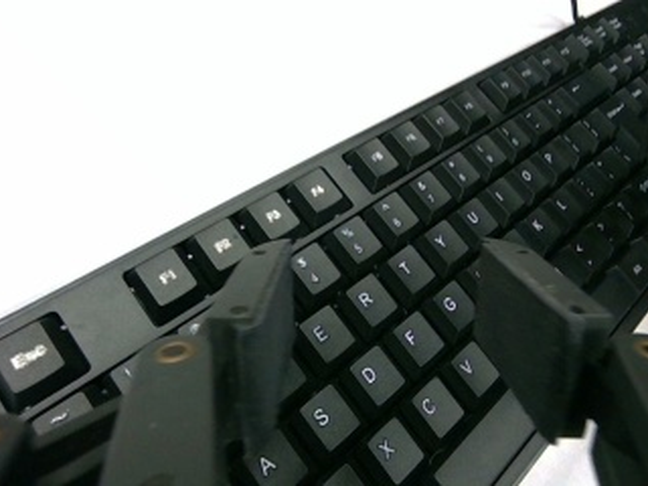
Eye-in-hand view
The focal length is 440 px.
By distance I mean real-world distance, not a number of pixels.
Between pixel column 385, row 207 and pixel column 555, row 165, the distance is 9 cm.
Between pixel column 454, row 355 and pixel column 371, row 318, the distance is 3 cm.
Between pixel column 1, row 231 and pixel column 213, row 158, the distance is 7 cm.
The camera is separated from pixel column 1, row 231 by 14 cm.
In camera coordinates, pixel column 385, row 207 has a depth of 16 cm.
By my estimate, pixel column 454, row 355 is 14 cm from the camera.
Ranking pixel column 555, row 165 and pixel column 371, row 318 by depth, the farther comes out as pixel column 555, row 165.
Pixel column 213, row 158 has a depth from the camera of 17 cm.
